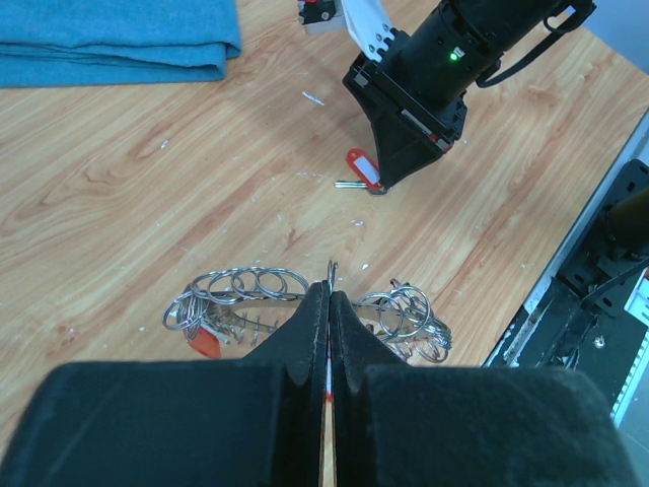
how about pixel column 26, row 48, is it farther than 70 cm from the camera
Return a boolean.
False

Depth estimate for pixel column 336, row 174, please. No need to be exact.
About 39 cm.

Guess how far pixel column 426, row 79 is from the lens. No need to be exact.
About 28 cm.

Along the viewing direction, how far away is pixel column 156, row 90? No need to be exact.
About 38 cm.

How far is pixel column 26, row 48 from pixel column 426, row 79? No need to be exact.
About 36 cm.

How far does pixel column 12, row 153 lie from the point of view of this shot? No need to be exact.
About 34 cm.

